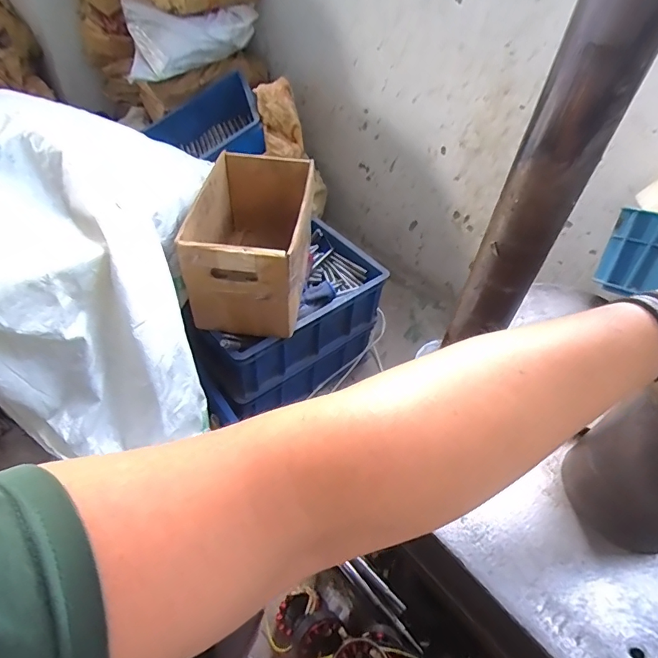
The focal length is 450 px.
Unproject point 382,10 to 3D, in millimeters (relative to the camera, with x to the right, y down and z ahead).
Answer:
(128, -768, 1075)

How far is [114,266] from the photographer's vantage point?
620mm

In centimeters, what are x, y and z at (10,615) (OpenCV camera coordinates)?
(-11.2, 10.1, 15.7)

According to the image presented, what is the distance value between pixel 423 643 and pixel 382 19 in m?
1.30

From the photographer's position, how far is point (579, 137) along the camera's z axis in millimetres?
346

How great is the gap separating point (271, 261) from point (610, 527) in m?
0.56

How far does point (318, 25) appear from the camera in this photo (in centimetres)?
125.0

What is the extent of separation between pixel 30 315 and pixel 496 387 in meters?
0.56

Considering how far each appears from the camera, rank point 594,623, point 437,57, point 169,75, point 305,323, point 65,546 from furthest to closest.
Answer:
point 169,75, point 437,57, point 305,323, point 594,623, point 65,546

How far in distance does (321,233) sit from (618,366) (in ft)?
2.89

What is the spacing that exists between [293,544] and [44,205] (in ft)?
2.19

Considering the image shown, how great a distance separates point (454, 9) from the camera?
0.95 meters

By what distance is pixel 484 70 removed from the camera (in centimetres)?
95.6

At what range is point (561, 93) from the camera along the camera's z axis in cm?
33.9

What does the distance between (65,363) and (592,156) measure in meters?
0.65

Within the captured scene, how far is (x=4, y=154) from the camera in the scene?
0.67 meters

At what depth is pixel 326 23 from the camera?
1222mm

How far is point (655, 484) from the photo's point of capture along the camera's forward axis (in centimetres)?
40.1

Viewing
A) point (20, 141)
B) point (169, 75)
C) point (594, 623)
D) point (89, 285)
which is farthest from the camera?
point (169, 75)

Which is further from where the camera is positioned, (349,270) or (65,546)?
(349,270)

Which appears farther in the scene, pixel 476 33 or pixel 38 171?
pixel 476 33

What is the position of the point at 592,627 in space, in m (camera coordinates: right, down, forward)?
(0.251, 0.284, 0.425)

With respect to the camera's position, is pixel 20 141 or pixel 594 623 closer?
pixel 594 623
